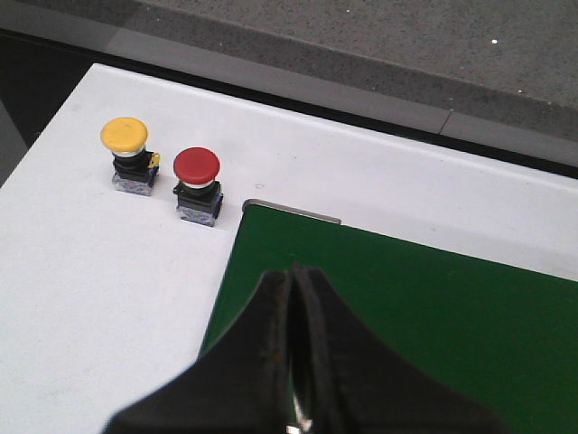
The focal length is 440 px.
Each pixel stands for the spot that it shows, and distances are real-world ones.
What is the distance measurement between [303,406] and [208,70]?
46.8 cm

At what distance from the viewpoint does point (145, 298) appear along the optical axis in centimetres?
37.5

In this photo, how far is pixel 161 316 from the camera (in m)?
0.368

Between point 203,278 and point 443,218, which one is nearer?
point 203,278

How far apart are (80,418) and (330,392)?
0.324 m

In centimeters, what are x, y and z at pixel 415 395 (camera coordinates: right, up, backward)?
(1.8, -2.8, -6.3)

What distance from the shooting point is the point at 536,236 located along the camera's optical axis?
0.456 m

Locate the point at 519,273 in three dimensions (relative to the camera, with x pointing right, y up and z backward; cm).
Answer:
(17.9, -6.0, -34.8)

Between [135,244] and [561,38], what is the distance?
1.650 feet

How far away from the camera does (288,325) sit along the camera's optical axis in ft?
0.350

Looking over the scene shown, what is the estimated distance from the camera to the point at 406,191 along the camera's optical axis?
1.545ft

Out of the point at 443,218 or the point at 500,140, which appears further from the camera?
the point at 500,140

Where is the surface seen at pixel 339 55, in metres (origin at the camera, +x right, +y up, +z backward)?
(0.049, 0.141, -0.445)

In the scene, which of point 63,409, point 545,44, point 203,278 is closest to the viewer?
point 63,409

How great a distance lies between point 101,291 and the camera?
1.228 feet

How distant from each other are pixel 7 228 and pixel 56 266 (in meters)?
0.061

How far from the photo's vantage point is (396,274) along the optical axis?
1.107 feet

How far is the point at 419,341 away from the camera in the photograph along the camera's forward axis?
0.311 metres

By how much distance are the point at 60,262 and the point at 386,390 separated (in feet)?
1.261

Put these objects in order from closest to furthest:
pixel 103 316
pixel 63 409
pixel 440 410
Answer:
pixel 440 410, pixel 63 409, pixel 103 316

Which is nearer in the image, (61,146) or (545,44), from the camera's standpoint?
(61,146)

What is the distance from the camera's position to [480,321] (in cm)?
32.4

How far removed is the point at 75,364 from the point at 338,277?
21.1 centimetres
